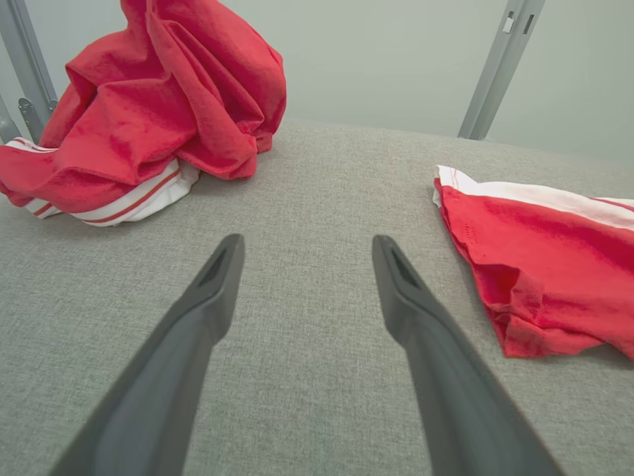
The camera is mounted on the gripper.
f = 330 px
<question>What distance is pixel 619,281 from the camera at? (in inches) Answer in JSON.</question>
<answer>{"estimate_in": 8.6}</answer>
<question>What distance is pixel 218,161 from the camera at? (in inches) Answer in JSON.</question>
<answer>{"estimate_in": 9.3}</answer>
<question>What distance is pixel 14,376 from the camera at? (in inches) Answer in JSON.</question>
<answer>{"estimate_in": 5.7}</answer>
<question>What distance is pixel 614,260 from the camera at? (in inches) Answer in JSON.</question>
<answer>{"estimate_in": 9.2}</answer>
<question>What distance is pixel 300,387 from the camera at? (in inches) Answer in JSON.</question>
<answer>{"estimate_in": 6.2}</answer>
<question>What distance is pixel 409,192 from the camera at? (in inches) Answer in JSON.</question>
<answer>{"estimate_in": 11.2}</answer>
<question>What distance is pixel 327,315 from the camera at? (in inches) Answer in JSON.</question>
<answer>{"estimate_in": 7.4}</answer>
